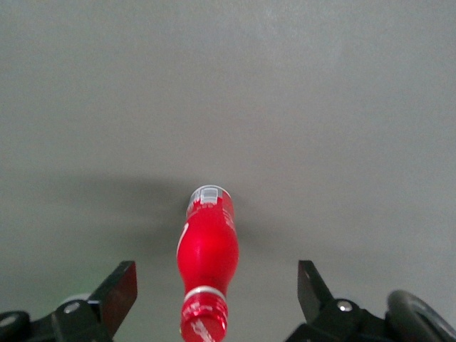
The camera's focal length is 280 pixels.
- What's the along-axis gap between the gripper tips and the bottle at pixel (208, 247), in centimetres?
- roughly 4.1 cm
